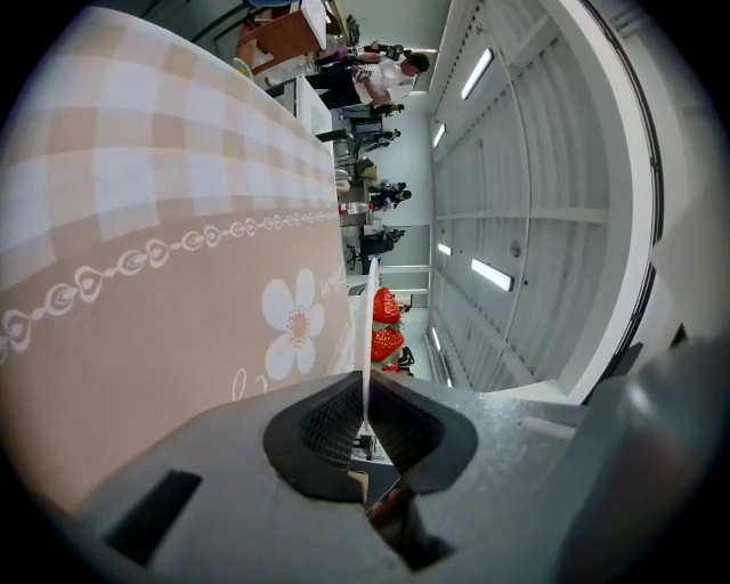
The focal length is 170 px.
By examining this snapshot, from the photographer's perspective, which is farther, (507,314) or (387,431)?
(507,314)

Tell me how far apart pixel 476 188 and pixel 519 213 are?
5.293 feet

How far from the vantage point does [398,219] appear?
5.06 metres

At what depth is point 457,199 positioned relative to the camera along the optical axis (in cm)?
368.0

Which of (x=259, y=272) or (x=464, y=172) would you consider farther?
(x=464, y=172)

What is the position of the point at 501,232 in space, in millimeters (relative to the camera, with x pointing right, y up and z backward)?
(2212, 913, -2296)

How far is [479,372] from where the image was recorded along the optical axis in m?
3.00

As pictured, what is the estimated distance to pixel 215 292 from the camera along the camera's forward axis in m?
0.12

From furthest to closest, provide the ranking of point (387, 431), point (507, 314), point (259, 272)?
1. point (507, 314)
2. point (259, 272)
3. point (387, 431)

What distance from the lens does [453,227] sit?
4245 mm

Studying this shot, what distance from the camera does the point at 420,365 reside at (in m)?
4.54

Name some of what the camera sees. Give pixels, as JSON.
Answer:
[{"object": "plate", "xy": [366, 307]}]

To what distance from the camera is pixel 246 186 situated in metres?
0.15

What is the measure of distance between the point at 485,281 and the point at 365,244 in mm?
2843

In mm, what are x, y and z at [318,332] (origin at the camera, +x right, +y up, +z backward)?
(-93, -89, -332)

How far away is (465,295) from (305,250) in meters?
4.42

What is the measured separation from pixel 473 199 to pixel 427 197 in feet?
6.45

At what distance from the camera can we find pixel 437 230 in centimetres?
498.5
